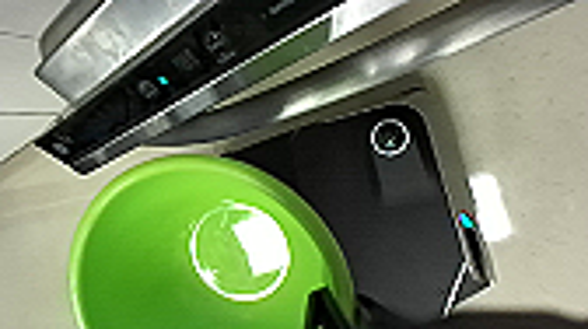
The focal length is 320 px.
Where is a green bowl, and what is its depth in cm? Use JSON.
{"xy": [208, 253], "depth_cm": 19.2}
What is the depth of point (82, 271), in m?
0.165
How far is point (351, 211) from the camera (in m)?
0.503
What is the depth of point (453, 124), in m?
0.677
